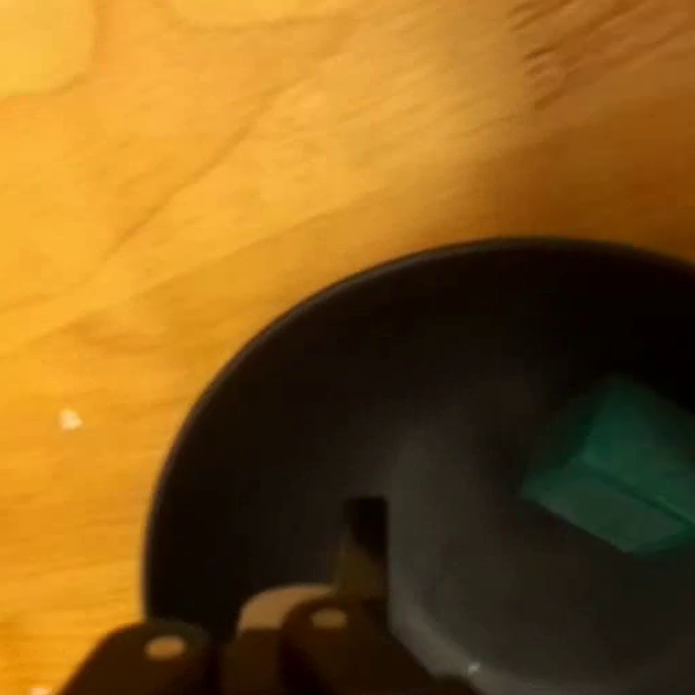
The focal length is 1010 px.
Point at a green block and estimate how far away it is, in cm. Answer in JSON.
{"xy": [632, 464], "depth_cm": 20.9}
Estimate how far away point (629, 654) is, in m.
0.259
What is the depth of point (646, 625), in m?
0.256
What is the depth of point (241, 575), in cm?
23.6
